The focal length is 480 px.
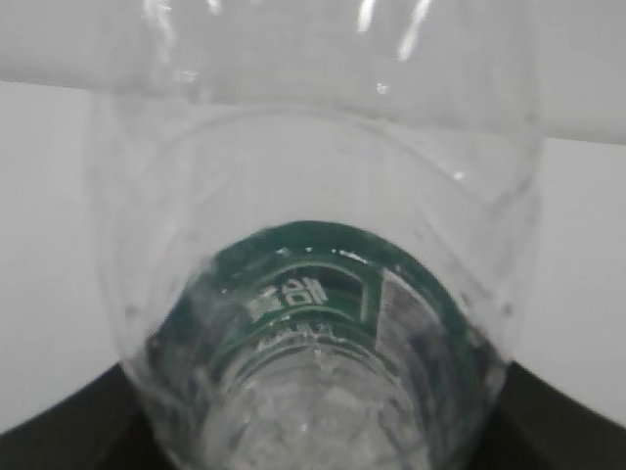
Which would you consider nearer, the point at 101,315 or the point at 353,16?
the point at 101,315

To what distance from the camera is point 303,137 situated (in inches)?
13.18

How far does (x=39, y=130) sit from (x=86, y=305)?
0.17 meters

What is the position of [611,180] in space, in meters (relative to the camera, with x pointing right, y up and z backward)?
(0.198, 0.025, -0.323)

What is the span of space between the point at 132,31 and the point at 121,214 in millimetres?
171

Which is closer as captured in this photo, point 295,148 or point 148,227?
point 148,227

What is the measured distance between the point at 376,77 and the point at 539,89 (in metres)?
0.12

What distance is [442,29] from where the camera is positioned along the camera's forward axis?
0.34m

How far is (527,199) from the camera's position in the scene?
30.0 centimetres

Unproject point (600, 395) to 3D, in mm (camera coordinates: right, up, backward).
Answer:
(112, -70, -190)

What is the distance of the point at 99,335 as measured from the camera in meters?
0.19

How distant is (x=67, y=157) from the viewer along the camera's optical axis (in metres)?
0.29

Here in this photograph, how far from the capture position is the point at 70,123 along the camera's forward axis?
0.33 metres

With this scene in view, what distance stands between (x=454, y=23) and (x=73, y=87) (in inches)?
11.48

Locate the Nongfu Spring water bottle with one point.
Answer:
(314, 294)

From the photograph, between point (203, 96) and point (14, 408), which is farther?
point (203, 96)

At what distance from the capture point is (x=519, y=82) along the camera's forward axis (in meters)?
0.36

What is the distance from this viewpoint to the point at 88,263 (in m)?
0.22
